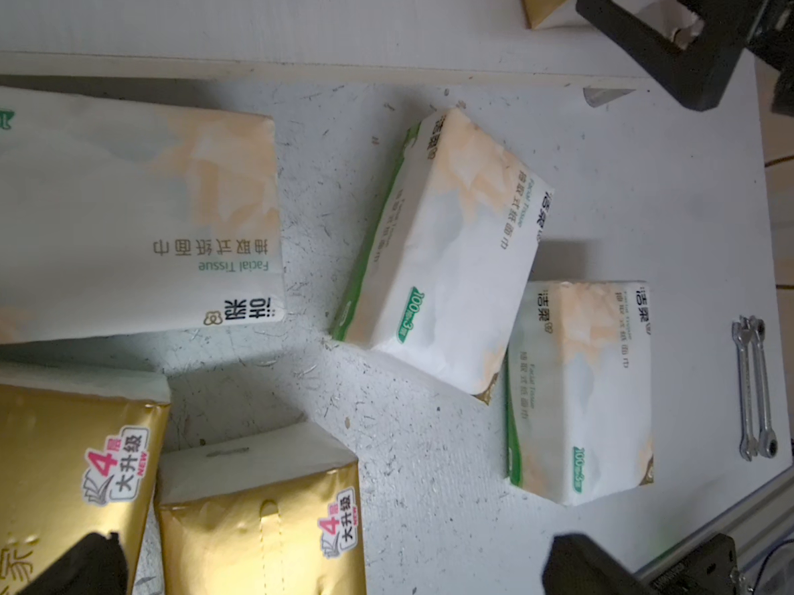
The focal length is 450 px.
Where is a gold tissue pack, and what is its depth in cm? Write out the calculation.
Position in the image: (256, 500)
Opposite edges: (164, 575), (363, 561)
Size in the image = √((363 - 164)² + (575 - 561)²) = 199 px
True size ≈ 8.1 cm
Depth = focal length × true size / size in the image = 450 × 8.1 / 199 = 18.3 cm
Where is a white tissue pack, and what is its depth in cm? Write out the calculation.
Position in the image: (448, 255)
Opposite edges: (409, 365), (496, 142)
Size in the image = √((496 - 409)² + (365 - 142)²) = 239 px
True size ≈ 12.7 cm
Depth = focal length × true size / size in the image = 450 × 12.7 / 239 = 23.9 cm
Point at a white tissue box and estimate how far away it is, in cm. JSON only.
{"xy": [91, 215], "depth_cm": 16.7}
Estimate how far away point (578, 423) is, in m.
0.28
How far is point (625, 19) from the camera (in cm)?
19.9
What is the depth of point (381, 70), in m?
0.21
